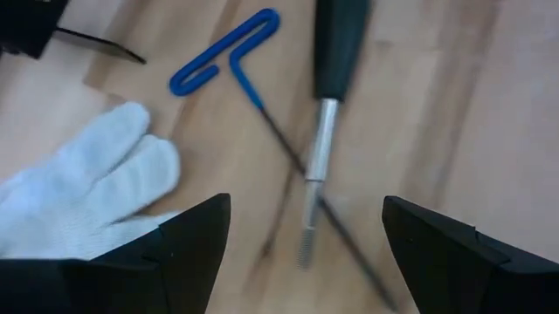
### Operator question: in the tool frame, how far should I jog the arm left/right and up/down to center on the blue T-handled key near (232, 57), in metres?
left by 0.040 metres; up by 0.056 metres

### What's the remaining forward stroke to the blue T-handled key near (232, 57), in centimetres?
8.1 centimetres

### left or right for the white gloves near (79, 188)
left

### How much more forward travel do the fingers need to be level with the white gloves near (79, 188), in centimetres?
5.3 centimetres

